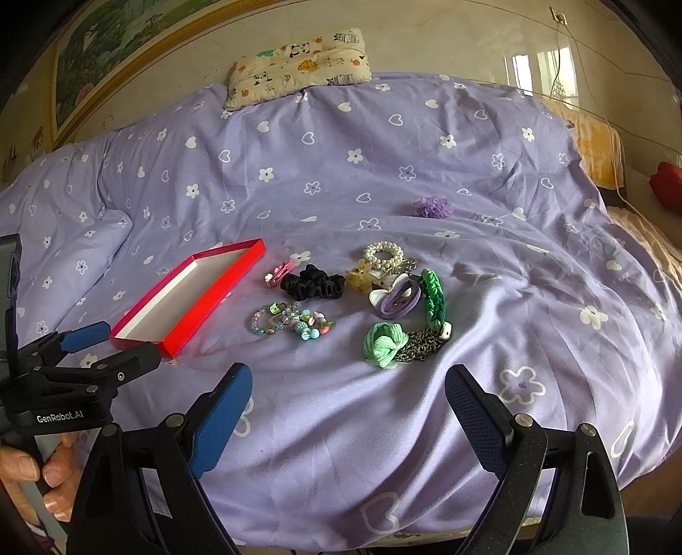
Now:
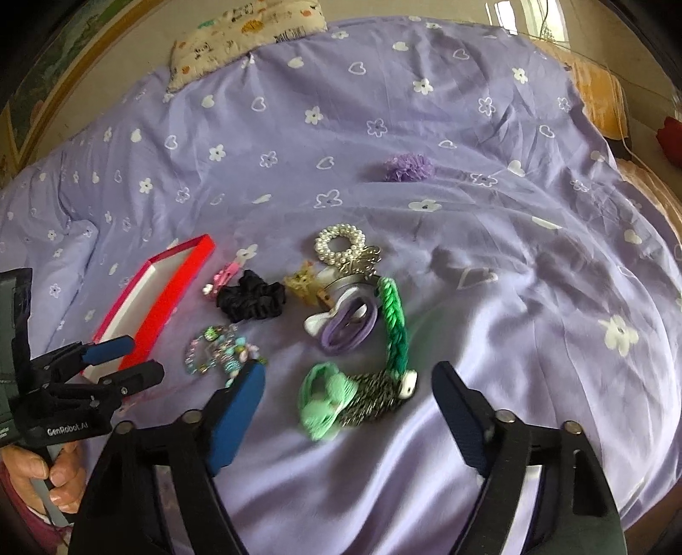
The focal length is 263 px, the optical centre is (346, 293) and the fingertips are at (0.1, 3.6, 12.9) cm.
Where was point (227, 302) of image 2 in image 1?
[293, 284]
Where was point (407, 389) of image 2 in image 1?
[446, 333]
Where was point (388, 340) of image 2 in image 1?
[430, 306]
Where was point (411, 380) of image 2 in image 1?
[448, 328]
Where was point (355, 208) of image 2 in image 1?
[393, 232]
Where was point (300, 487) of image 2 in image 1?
[369, 402]
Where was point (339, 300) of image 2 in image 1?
[394, 282]
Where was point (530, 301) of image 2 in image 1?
[524, 292]
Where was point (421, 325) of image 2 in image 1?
[450, 303]
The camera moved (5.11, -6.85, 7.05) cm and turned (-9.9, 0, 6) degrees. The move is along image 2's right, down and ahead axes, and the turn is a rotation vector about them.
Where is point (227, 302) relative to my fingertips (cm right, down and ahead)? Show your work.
Same point in image 1: (293, 284)
Lens distortion: too large to triangulate
Depth by eye ≈ 25.1 cm
Right of the camera ≈ -12.2 cm
Down from the camera ≈ 0.9 cm
Offset = (right, down, depth) − fingertips = (-12.2, 0.9, 25.1) − (0.1, 3.6, 12.9) = (-12.3, -2.7, 12.2) cm
Between the fingers? no
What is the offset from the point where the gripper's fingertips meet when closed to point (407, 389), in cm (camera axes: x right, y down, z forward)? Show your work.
Same point in image 1: (446, 333)
Lens distortion: small
Without the rotation = (446, 333) rotated by (9.9, 0, -6) degrees = (446, 277)
Disparity in y = 277 − 389 = -112 px
Pixels from centre = 277 − 293 = -16 px
Depth = (focal length × move down − pixels from centre × move ahead) ÷ disparity = (263 × (-6.85) − (-16) × 7.05) ÷ (-112) = (-1801.55 − (-112.8)) ÷ (-112) = -1688.75 ÷ (-112) = 15.1 cm
Right of the camera ≈ 3.8 cm
Down from the camera ≈ 5.9 cm
Offset = (right, down, depth) − fingertips = (3.8, 5.9, 15.1) − (0.1, 3.6, 12.9) = (3.7, 2.3, 2.2) cm
Between the fingers? no
